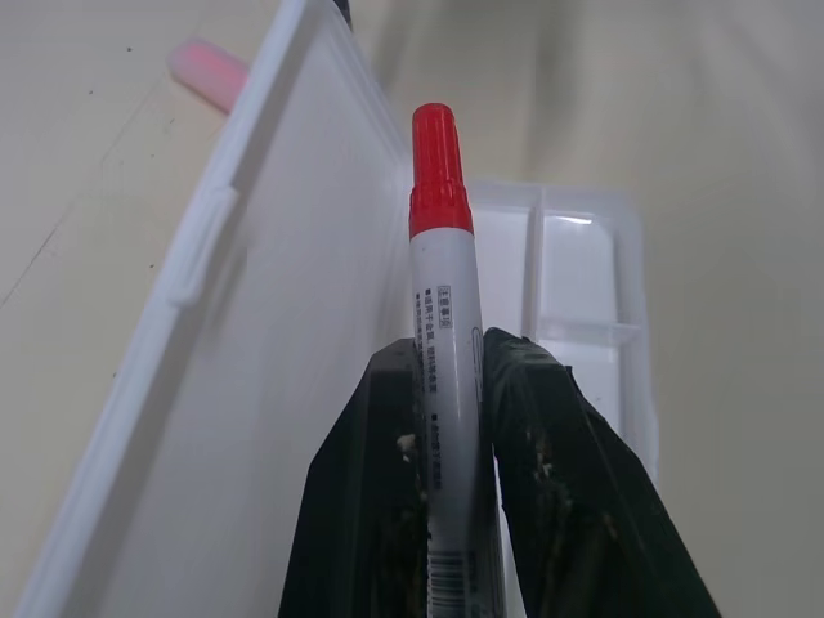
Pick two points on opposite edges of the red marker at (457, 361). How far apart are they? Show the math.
Physical size ≈ 1.1 cm
Edge pixels: (421, 363), (481, 360)
Size in the image = √((481 - 421)² + (363 - 360)²) = 60 px
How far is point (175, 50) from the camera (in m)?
0.29
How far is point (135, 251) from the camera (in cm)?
22.5
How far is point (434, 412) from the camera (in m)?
0.09
